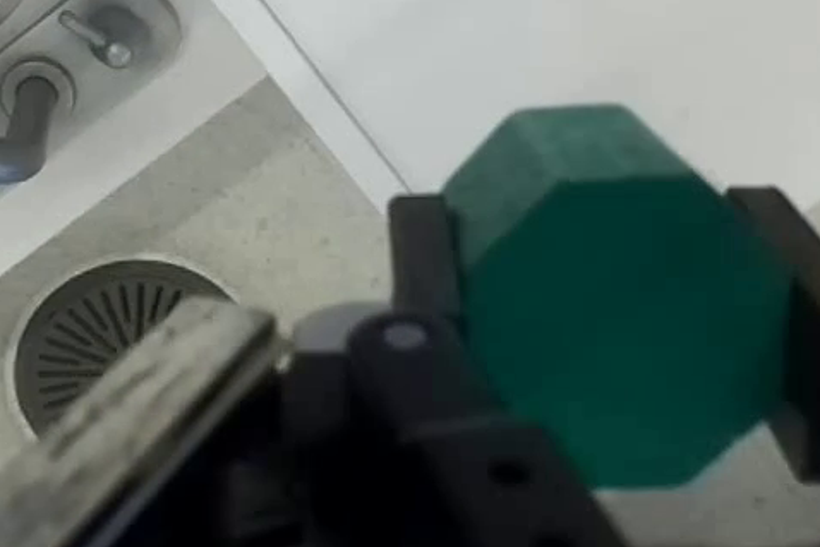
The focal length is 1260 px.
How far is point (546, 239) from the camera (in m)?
0.145
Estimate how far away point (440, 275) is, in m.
0.140
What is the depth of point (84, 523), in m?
0.095
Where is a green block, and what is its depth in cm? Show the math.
Position in the image: (627, 314)
Edge pixels: (472, 155), (751, 429)
Apparent size = sqrt((751 - 472)**2 + (429 - 155)**2) = 391 px
Real size ~ 5.0 cm
Depth = focal length * real size / apparent size = 1260 * 5.0 / 391 = 16.1 cm
